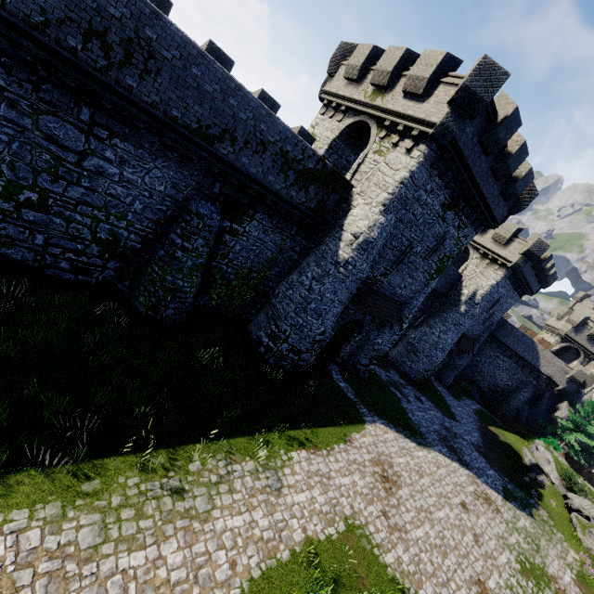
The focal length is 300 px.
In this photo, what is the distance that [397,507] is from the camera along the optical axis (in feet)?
42.9

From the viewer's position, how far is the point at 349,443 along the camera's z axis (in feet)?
48.4

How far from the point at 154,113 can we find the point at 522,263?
30.3 meters

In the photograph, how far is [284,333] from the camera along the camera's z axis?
16.5 meters

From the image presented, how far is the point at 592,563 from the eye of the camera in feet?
62.5

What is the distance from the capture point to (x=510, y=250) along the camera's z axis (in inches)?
1079

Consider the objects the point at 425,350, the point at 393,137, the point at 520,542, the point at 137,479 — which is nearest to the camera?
the point at 137,479

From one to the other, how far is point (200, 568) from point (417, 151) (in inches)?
674

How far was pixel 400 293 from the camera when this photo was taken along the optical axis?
20.5m

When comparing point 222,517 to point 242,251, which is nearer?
point 222,517

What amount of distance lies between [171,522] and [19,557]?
2978 mm

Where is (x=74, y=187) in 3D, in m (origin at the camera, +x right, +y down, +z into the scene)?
(-8.11, -3.98, 10.84)

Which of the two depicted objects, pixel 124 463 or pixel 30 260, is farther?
pixel 30 260

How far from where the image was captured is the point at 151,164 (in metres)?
11.5

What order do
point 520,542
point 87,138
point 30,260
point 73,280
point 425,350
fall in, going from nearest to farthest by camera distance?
point 87,138 < point 30,260 < point 73,280 < point 520,542 < point 425,350

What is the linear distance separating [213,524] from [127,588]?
7.67ft

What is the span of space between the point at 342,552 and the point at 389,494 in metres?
4.63

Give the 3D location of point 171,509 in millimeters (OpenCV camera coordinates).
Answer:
(-3346, 5643, 7902)

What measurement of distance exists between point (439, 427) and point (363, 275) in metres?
16.5

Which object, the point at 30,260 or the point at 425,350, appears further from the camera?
the point at 425,350

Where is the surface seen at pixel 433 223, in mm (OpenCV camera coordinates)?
(7973, -4297, 17297)

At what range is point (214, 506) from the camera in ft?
28.3

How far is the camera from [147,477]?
8.19m
